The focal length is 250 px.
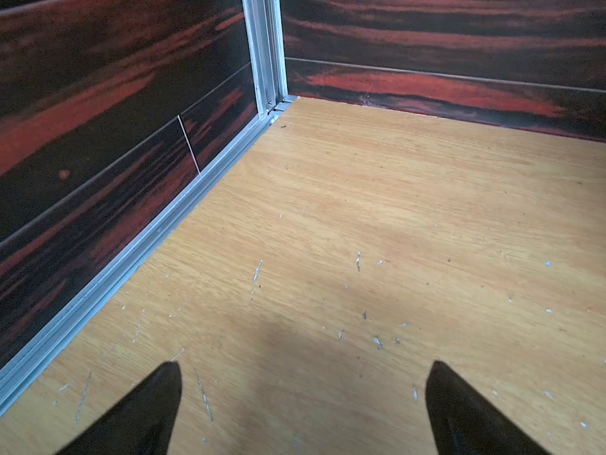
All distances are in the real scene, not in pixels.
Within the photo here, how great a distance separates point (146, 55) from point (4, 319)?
0.806 ft

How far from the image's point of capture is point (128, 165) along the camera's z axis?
0.835ft

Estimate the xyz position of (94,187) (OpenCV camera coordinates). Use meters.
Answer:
(-0.194, -0.035, 0.230)

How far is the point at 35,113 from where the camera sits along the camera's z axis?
0.591 ft

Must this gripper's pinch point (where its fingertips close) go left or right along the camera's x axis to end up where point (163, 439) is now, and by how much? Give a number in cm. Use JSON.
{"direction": "left", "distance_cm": 4.4}

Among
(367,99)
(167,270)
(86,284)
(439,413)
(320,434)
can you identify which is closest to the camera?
(439,413)

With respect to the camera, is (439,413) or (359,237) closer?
(439,413)

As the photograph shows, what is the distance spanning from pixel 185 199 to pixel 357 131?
0.769 feet

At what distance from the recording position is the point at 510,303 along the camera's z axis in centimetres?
18.6

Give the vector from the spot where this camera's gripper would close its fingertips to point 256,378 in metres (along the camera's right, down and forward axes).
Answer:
(-0.026, 0.039, 0.065)

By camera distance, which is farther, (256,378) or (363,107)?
(363,107)

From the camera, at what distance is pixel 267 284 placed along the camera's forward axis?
202mm

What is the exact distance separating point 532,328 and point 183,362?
0.769ft

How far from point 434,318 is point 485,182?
0.541 feet

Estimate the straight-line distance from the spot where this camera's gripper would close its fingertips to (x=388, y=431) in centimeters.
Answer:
8.8

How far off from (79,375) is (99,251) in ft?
0.389

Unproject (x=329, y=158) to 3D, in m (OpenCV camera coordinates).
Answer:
(0.031, -0.077, 0.306)

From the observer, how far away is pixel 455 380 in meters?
0.083

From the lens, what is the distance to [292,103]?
0.406 meters

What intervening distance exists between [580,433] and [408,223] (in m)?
0.152

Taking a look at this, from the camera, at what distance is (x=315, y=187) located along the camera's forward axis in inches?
10.84

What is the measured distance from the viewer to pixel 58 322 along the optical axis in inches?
8.57

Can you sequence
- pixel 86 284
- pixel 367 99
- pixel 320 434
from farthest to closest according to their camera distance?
pixel 367 99 → pixel 86 284 → pixel 320 434

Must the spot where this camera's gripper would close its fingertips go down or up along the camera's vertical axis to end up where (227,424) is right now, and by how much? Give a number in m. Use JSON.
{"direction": "down", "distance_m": 0.056}

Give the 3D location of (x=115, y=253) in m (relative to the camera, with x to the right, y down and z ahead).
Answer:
(-0.198, 0.025, 0.261)

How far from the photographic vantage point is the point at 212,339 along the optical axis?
176 millimetres

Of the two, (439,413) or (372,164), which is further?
(372,164)
